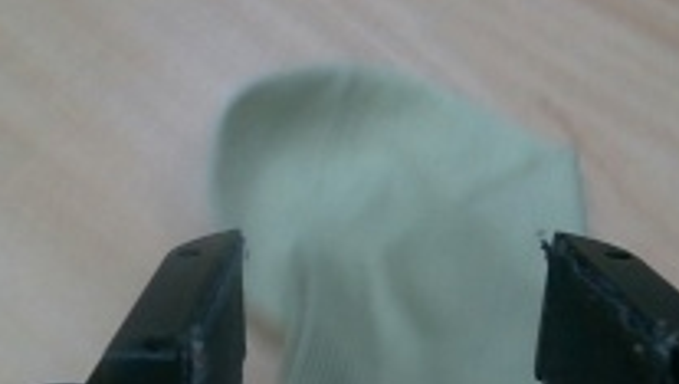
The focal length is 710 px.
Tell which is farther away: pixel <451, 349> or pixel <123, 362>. pixel <451, 349>
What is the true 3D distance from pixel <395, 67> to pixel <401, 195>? about 41 mm
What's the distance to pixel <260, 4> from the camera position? about 214 mm
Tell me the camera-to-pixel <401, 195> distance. about 183 mm
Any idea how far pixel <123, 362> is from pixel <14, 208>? about 125 mm
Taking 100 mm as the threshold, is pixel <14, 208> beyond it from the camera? yes
